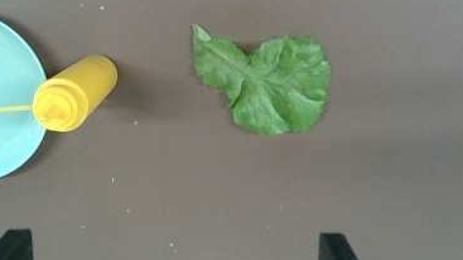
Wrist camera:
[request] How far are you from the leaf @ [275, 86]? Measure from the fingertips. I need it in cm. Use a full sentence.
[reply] The distance separating the leaf @ [275, 86] from the fingertips is 39.2 cm.
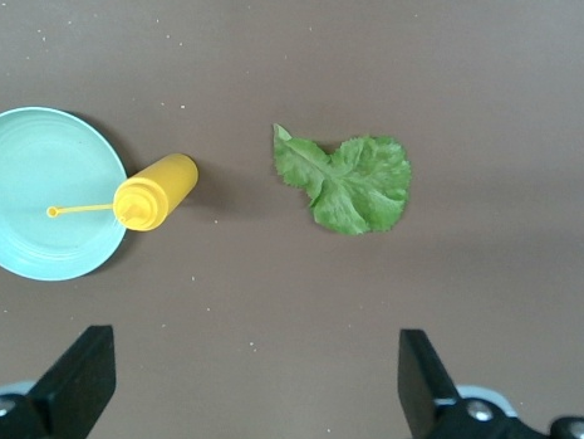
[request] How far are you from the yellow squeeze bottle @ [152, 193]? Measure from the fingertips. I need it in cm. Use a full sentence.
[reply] The distance separating the yellow squeeze bottle @ [152, 193] from the fingertips is 26.4 cm.
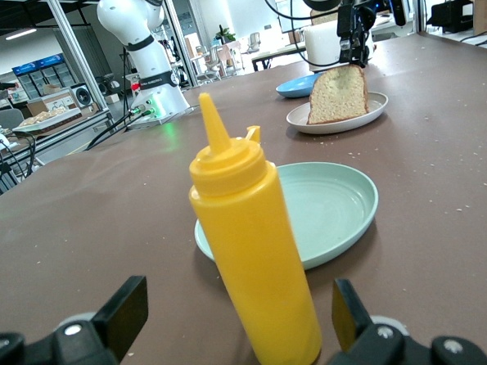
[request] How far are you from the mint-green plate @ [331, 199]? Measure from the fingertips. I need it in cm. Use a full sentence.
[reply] The distance separating the mint-green plate @ [331, 199] from the fingertips is 22.3 cm.
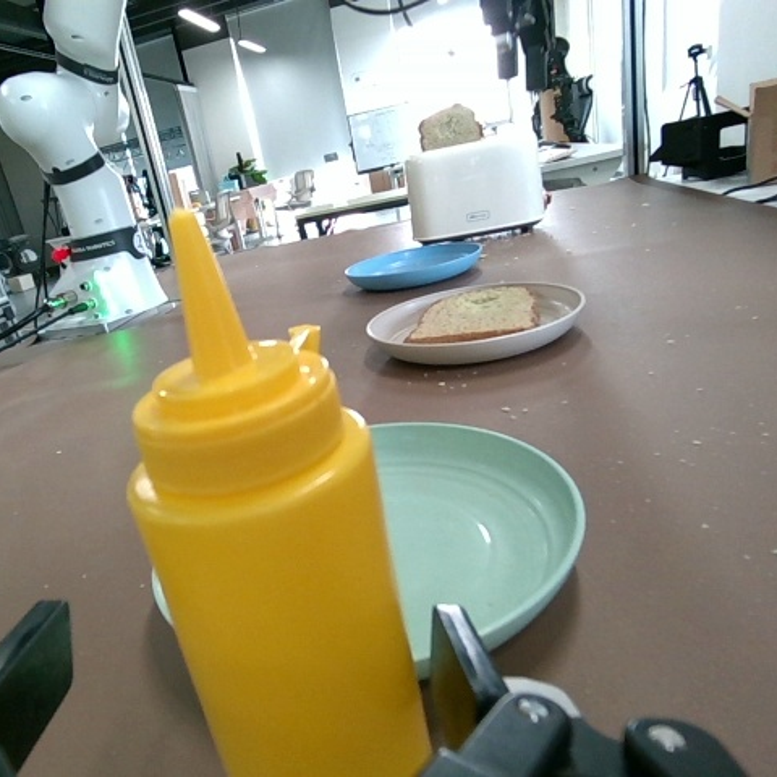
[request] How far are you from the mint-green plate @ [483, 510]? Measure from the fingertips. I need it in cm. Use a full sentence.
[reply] The distance separating the mint-green plate @ [483, 510] from the fingertips is 18.1 cm.
